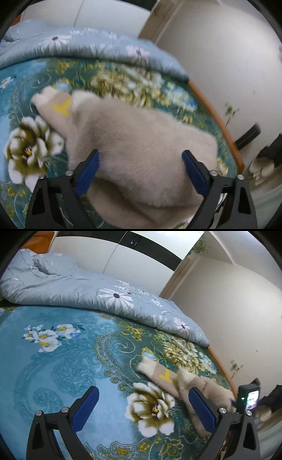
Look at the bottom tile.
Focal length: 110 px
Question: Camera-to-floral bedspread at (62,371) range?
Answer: 21.3 centimeters, roughly.

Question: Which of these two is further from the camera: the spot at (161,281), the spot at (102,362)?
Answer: The spot at (161,281).

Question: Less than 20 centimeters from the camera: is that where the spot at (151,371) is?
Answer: nope

